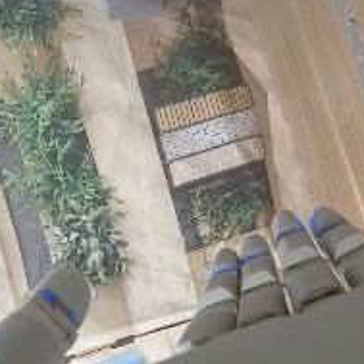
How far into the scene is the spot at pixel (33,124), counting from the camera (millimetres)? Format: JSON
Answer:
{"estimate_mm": 538}
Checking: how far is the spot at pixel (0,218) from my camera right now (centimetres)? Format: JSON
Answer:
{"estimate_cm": 53.8}
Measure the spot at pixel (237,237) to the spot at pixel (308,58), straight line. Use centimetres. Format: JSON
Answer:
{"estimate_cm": 22.4}
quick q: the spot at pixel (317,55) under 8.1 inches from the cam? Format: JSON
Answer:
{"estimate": false}
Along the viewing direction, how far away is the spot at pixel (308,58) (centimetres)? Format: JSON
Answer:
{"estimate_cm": 37.3}
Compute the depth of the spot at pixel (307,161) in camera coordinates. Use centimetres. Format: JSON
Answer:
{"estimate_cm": 49.4}
